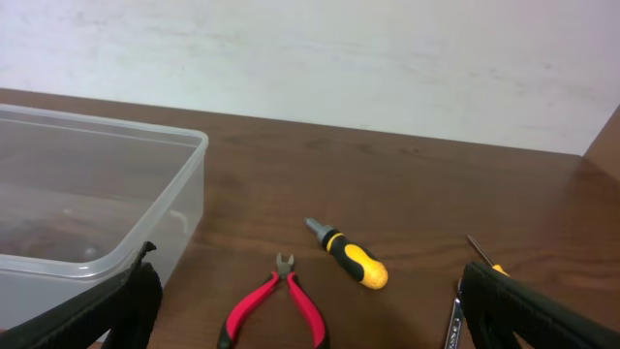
The TCP must translate sideways to align with the stubby yellow-and-black screwdriver, by 1.6 in right.
Depth-wise, along the approach, the stubby yellow-and-black screwdriver lies in front of the fingers by 6.6 in.
